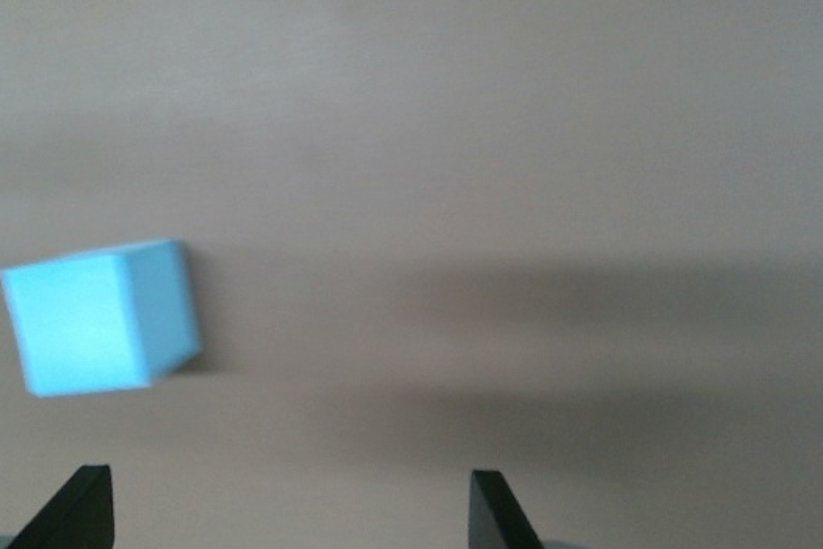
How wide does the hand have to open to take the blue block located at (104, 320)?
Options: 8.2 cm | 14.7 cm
8.2 cm
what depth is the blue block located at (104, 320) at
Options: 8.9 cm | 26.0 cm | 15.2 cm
26.0 cm
